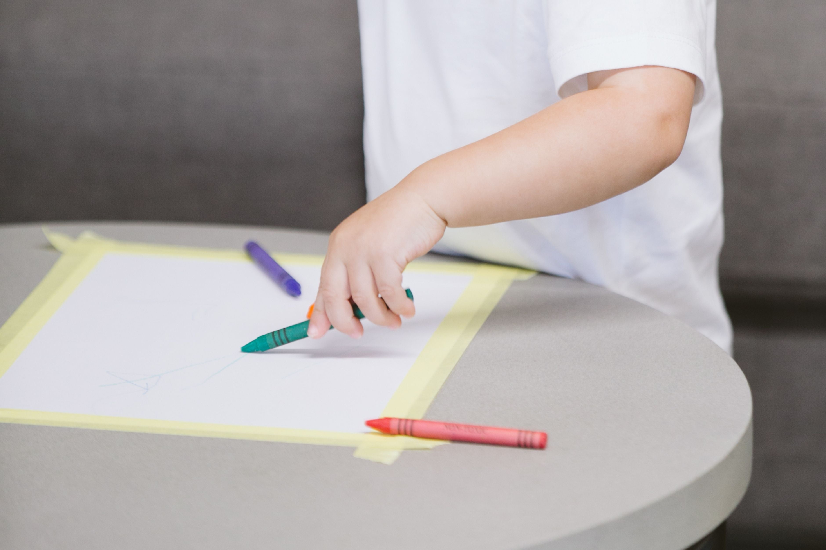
<question>Is the purple crayon at [273, 269] nearer the camera than the red crayon at [460, 433] is?
(A) Yes (B) No</question>
<answer>B</answer>
<question>What's the distance from my viewpoint to the green crayon at [292, 333]?
(A) 65.9 cm (B) 122.1 cm (C) 419.4 cm (D) 226.3 cm</question>
<answer>A</answer>
<question>What is the depth value of point [404, 40]?
(A) 87.9 cm (B) 184.1 cm</question>
<answer>A</answer>
<question>Of point [131, 324] and point [301, 411], which is a longer way from the camera?
(A) point [131, 324] (B) point [301, 411]</question>
<answer>A</answer>
<question>Need depth of point [398, 229] from the camera.
(A) 44.9 cm (B) 65.0 cm</question>
<answer>B</answer>
<question>Checking: how far is the red crayon at [460, 433] from the green crayon at [292, 333]?
(A) 21.0 cm (B) 13.3 cm</question>
<answer>B</answer>
